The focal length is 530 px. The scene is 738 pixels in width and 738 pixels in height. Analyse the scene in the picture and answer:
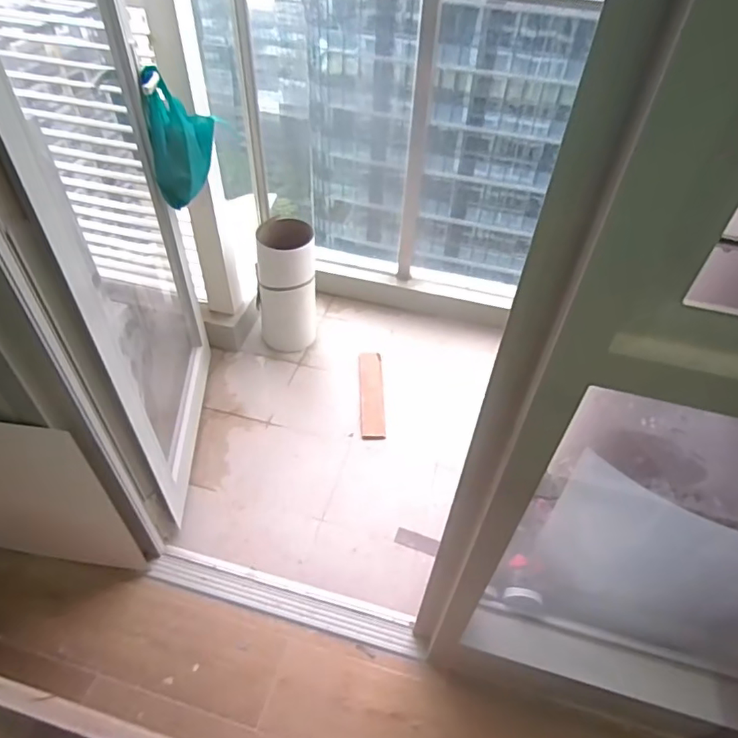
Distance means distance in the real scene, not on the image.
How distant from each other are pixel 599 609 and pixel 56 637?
1.320 meters

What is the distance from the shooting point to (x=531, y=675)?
1233mm

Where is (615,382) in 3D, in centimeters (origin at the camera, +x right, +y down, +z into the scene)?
(25.3, 1.4, 54.0)

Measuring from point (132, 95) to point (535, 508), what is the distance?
1.394 m

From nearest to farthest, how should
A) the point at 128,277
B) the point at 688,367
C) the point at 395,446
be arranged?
the point at 688,367, the point at 395,446, the point at 128,277

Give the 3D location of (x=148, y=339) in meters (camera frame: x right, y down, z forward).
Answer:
(-0.562, -0.075, 1.342)

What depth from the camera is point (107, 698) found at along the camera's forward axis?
118.2cm

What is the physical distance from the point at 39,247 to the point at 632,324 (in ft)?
2.796

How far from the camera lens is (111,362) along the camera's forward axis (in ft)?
3.439

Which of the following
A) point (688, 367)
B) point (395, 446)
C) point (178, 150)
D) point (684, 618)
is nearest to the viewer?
point (688, 367)

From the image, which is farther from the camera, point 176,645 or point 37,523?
point 37,523

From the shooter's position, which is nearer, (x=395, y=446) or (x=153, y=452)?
(x=153, y=452)

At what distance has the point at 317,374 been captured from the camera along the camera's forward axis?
197.1cm

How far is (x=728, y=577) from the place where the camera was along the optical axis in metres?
1.109

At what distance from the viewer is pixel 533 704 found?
1.200 meters

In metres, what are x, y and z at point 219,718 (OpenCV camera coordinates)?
(-0.337, 0.788, 1.189)

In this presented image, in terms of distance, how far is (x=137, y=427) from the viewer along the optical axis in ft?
3.937

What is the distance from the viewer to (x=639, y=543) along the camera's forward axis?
47.71 inches

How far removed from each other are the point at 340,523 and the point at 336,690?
1.460 ft

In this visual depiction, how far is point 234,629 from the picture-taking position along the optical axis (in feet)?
4.251

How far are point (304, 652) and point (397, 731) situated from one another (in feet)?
0.895

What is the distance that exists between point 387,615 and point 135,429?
0.796 metres

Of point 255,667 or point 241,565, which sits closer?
point 255,667
